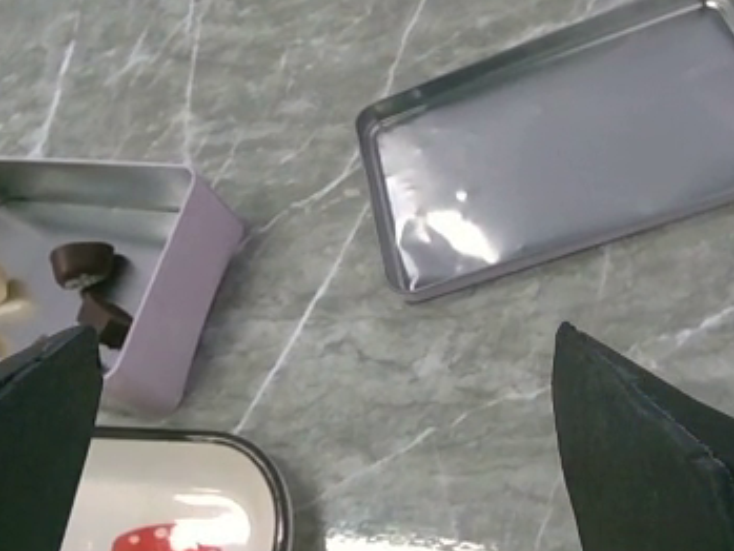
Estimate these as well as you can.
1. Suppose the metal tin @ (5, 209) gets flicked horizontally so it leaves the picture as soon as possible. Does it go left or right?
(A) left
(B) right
(A) left
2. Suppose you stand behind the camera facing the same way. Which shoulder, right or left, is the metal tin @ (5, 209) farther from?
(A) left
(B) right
(B) right
